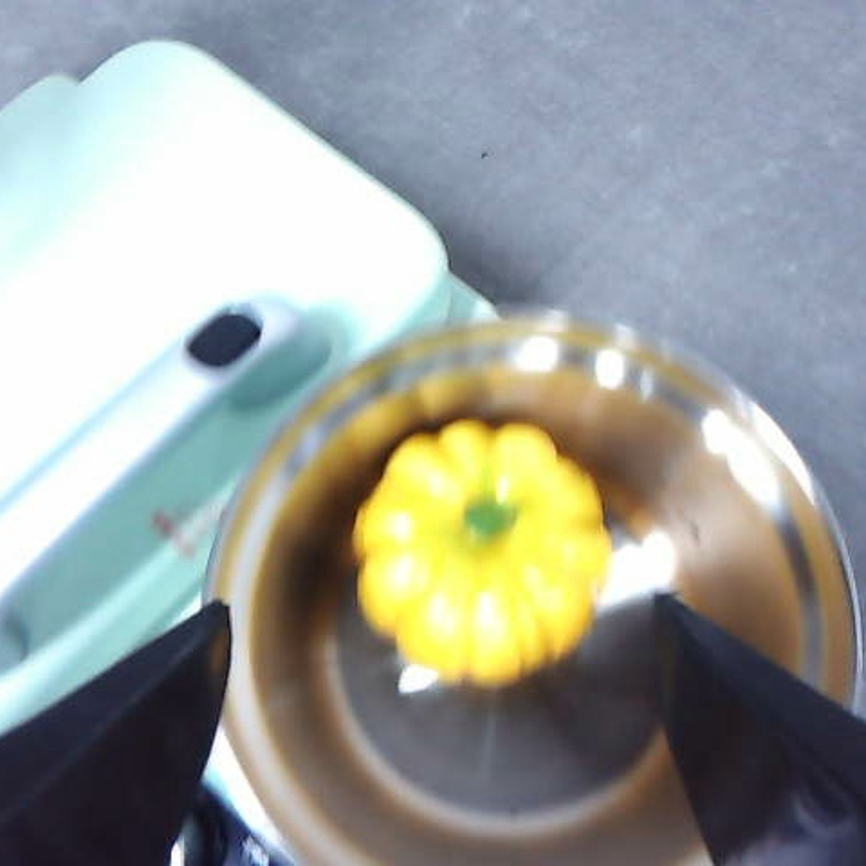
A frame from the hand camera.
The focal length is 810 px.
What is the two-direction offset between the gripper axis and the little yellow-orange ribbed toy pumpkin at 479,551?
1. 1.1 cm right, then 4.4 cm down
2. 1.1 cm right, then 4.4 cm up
1
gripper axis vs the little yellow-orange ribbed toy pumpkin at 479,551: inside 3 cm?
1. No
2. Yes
1
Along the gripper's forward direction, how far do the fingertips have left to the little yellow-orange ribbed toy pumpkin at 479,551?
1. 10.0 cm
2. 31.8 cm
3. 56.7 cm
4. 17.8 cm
1
